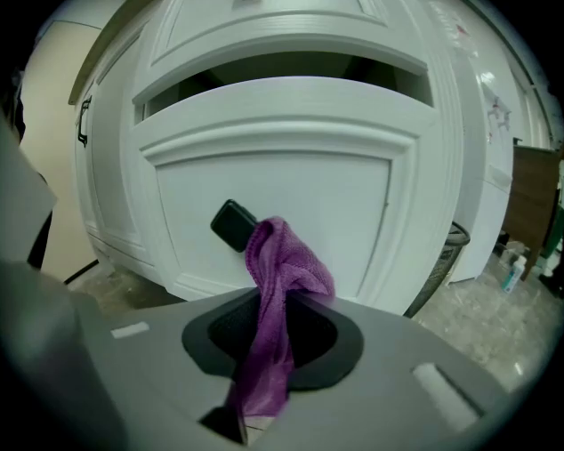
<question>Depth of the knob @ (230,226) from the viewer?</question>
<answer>3.4 inches</answer>
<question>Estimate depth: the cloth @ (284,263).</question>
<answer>4.0 inches</answer>
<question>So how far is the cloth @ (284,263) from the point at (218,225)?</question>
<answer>2.2 inches</answer>
